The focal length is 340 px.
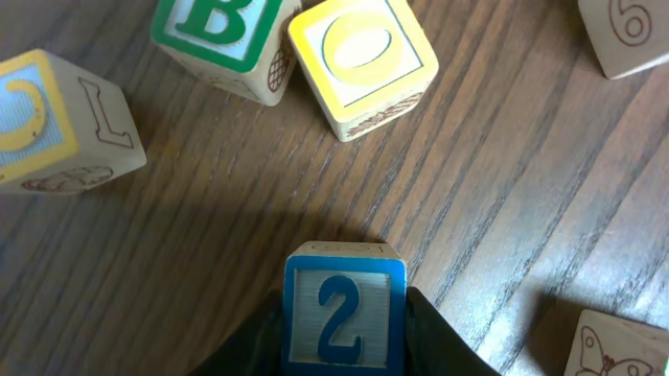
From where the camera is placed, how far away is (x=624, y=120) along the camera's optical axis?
11.0 cm

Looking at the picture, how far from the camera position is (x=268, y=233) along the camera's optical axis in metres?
0.11

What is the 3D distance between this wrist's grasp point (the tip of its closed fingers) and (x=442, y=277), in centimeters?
3.9

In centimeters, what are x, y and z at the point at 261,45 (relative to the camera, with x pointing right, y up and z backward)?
(-1.9, 3.6, -8.5)

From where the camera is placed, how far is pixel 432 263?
11.0 centimetres

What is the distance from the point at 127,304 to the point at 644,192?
175 millimetres

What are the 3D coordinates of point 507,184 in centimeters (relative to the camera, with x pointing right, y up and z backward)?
(5.6, 0.1, -11.0)

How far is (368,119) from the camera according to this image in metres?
0.09

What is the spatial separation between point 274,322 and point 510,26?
117 mm

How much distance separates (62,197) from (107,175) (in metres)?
0.02

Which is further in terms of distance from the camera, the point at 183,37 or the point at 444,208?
the point at 444,208

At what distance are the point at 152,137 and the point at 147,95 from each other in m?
0.01

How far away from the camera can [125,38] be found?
11.7 centimetres

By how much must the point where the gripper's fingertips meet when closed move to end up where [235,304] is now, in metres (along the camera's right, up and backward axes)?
(-0.033, -0.005, -0.017)

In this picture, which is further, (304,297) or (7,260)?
(7,260)

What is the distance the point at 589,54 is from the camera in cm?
11.1

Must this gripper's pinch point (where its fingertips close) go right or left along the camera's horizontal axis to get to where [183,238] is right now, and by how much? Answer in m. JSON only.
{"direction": "left", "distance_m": 0.051}

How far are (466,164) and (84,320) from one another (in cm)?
13.9

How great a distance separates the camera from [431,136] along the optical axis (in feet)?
0.37

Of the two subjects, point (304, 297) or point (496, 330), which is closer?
point (304, 297)

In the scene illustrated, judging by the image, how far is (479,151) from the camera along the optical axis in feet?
0.36

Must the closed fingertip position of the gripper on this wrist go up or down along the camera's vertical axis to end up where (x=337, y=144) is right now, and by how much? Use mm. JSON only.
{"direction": "up", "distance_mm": 48}

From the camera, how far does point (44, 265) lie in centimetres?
11.5

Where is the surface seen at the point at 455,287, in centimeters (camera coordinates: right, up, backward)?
(3.8, -3.2, -11.0)
